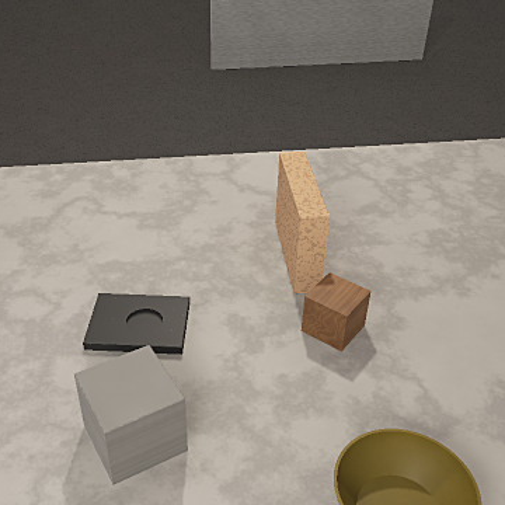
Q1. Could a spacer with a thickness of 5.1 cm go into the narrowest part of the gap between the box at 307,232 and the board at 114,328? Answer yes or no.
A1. yes

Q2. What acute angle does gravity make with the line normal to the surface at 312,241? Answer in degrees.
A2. 90°

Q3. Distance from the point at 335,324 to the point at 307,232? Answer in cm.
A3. 8.1 cm

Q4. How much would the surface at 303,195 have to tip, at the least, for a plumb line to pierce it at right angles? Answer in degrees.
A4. 1°

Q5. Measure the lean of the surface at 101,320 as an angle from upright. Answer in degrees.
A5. 90°

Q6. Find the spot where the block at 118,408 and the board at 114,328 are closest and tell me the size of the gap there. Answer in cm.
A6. 4.5 cm

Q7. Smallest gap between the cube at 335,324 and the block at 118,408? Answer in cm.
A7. 13.8 cm

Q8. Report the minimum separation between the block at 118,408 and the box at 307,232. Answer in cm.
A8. 16.5 cm

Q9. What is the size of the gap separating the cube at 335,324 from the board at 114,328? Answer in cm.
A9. 9.6 cm

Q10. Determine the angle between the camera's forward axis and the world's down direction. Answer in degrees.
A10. 53°

